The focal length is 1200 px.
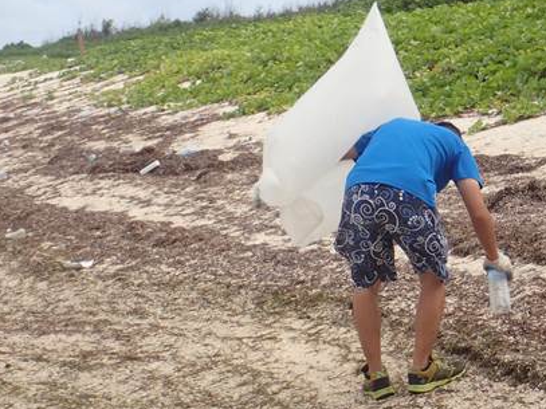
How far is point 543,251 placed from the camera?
744 centimetres

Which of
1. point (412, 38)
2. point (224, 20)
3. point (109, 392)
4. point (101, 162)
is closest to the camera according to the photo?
point (109, 392)

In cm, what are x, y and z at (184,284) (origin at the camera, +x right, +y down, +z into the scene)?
(-65, 59, 877)

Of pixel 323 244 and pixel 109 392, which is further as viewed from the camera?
pixel 323 244

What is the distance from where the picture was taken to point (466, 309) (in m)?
6.79

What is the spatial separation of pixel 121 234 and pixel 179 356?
12.7 feet

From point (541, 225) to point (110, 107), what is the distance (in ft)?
46.3

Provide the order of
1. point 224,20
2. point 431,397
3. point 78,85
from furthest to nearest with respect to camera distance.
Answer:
point 224,20 > point 78,85 > point 431,397

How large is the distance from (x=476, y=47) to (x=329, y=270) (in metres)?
7.56

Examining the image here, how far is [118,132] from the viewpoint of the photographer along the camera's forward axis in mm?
17669

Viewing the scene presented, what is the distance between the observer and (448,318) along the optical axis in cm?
669

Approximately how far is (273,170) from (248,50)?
17102 millimetres

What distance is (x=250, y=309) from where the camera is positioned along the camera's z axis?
7.87 m

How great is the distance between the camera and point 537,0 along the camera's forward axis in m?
17.7

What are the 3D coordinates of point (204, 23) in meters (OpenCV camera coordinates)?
(-2.55, -6.77, 45.00)

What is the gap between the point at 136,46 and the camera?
112 ft

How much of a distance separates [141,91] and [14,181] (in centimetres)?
595

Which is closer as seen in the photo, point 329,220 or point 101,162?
point 329,220

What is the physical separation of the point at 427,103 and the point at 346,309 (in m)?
6.71

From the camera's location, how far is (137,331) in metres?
7.77

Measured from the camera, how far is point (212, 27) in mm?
39983

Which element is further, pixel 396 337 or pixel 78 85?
pixel 78 85

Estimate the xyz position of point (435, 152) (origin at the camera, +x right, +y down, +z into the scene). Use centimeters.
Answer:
(71, -23, 521)
